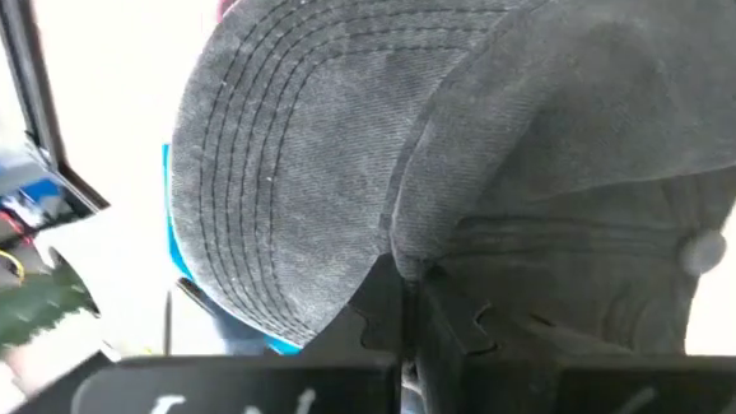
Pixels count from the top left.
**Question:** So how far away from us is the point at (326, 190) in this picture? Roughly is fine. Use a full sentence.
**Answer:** In this image, the depth of the point at (326, 190) is roughly 114 mm.

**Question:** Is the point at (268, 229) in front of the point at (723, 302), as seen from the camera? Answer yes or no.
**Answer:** yes

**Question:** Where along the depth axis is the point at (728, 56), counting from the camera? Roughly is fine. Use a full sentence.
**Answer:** Seen from the camera, the point at (728, 56) lies at a depth of 92 mm.

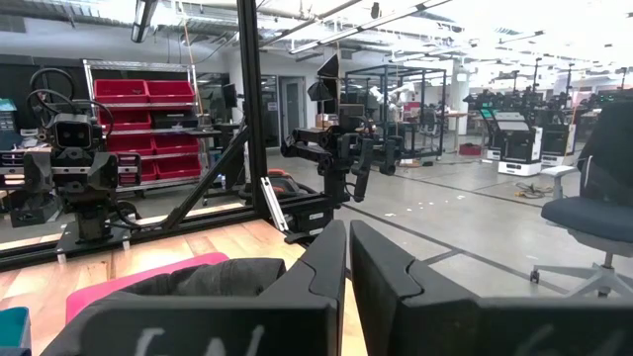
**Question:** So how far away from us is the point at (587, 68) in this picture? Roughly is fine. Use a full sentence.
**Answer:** In this image, the depth of the point at (587, 68) is roughly 4783 mm.

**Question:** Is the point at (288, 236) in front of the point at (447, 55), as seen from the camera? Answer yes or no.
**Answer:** yes

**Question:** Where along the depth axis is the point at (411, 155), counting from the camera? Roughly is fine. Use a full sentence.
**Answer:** Seen from the camera, the point at (411, 155) lies at a depth of 5251 mm.

